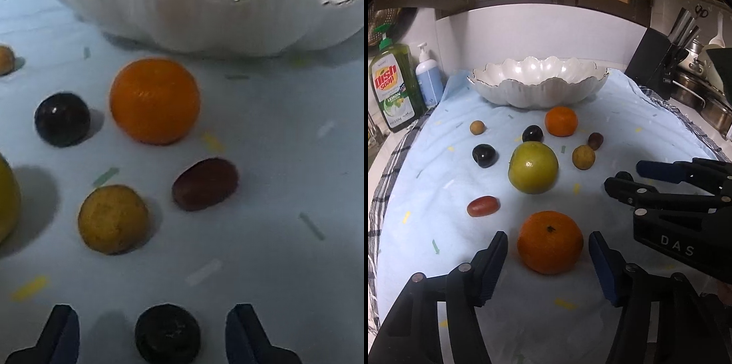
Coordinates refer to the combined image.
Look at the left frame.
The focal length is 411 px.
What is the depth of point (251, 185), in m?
0.182
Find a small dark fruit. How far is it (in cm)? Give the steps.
Location: (168, 335)
Edges: (134, 336), (201, 336)
Apparent size = 201 - 134 = 67 px
True size ~ 2.2 cm
Distance from the camera = focal length * true size / apparent size = 411 * 2.2 / 67 = 13.5 cm
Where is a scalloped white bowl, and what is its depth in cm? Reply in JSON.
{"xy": [213, 12], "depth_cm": 19.4}
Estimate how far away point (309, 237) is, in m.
0.162
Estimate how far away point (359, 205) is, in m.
0.171
